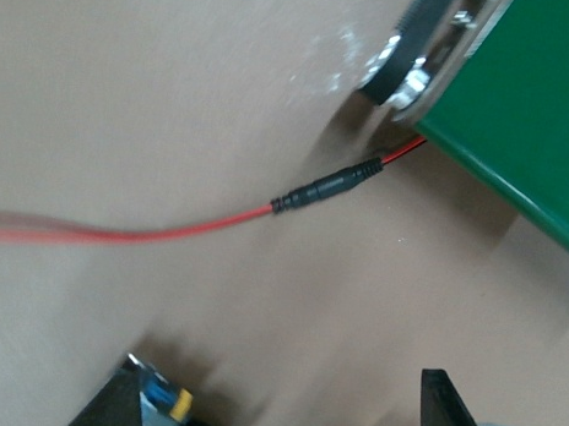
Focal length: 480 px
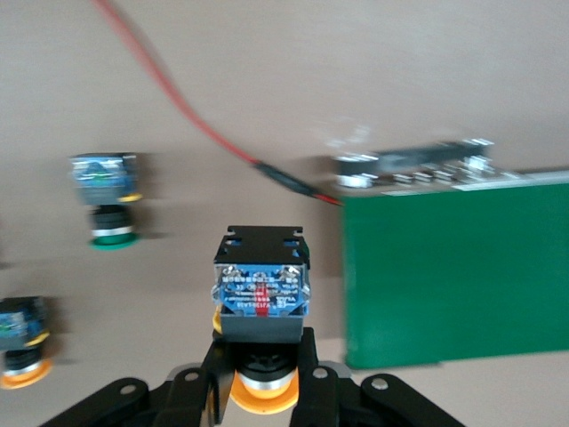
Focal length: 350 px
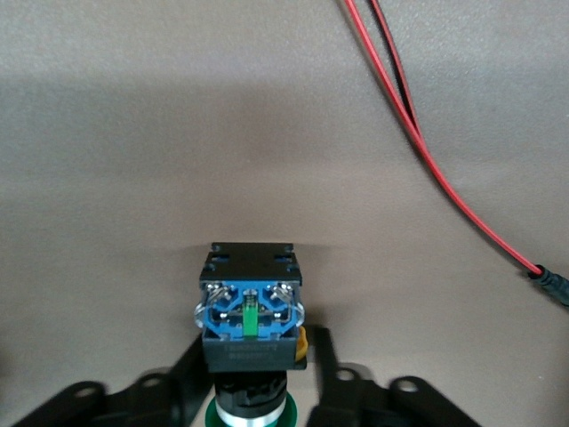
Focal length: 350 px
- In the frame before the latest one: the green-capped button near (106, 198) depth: 273 millimeters.
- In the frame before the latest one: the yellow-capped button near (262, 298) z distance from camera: 131 millimeters.
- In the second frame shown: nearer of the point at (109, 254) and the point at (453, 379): The point at (109, 254).
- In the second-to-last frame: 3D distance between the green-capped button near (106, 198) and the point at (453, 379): 401 millimeters.
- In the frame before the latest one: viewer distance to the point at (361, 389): 109 millimeters.
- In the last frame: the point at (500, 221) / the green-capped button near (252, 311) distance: 108 millimeters.
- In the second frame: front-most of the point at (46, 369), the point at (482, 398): The point at (46, 369).
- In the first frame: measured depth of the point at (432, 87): 179 millimeters.
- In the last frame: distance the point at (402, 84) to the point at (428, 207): 49 millimeters.
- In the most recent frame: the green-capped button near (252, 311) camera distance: 118 millimeters.
